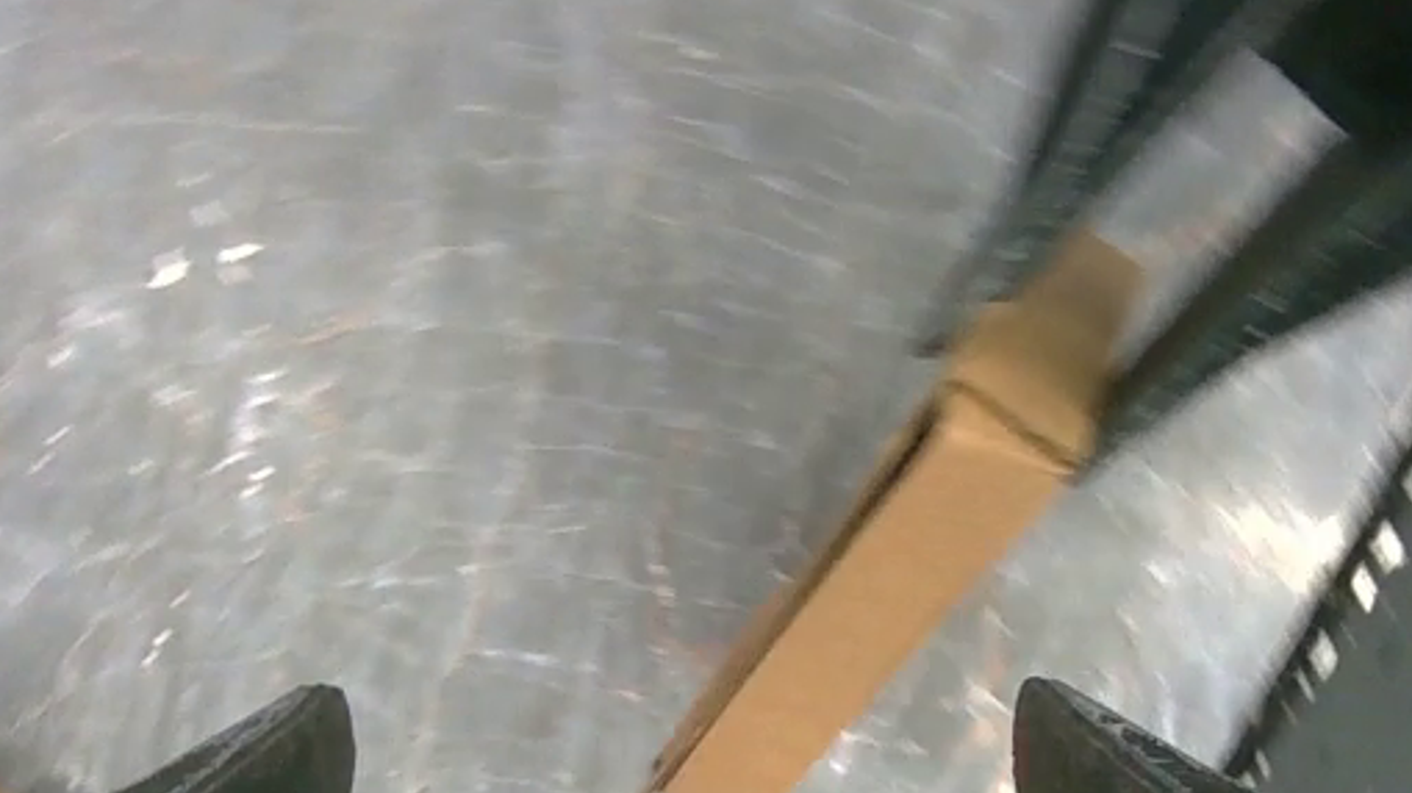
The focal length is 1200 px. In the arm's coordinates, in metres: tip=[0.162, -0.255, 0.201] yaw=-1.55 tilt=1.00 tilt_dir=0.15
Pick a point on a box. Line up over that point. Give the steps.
Box: at (997, 442)
Where the gripper would land: (764, 705)
Error right in the image ≈ 0.043 m
Error up in the image ≈ 0.041 m
Image right, in the arm's axes = (cos(yaw), sin(yaw)) = (cos(-1.55), sin(-1.55)) = (0.021, -1.000)
Image up, in the arm's axes = (-sin(yaw), cos(yaw)) = (1.000, 0.021)
Move = error right * image right + error up * image up = 0.043 * (0.021, -1.000) + 0.041 * (1.000, 0.021) = (0.042, -0.042) m
New position = tip + move = (0.162, -0.255) + (0.042, -0.042) = (0.204, -0.297) m
Length of the move = sqrt(0.042^2 + (-0.042)^2) = 0.059 m
Lined up before moving (within 0.02 m)? 0.059 >= 0.02, so no
